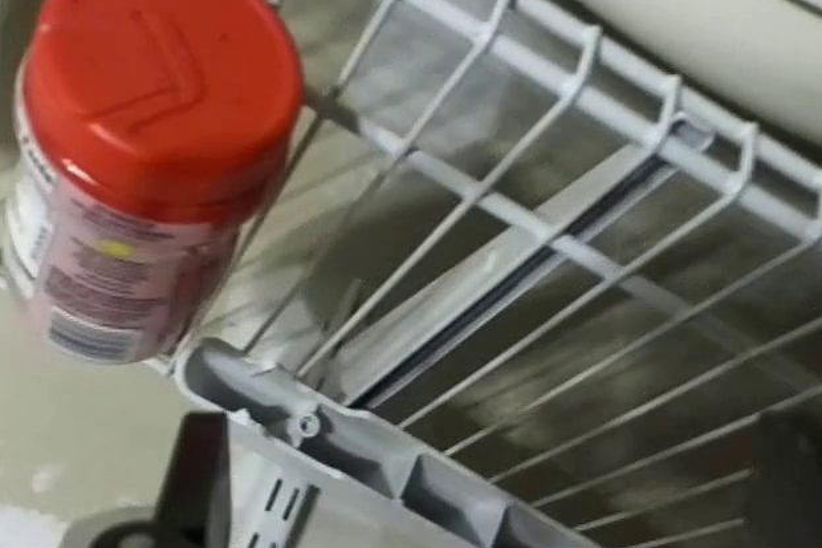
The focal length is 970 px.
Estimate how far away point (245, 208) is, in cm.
24.4
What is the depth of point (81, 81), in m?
0.219
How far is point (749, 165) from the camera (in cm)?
25.1
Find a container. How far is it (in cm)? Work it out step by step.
Location: (147, 161)
Edges: (19, 125), (275, 193)
Size in the image = sqrt((275 - 19)**2 + (193 - 125)**2) = 265 px
Real size ~ 6.4 cm
Distance = focal length * real size / size in the image = 970 * 6.4 / 265 = 23.4 cm
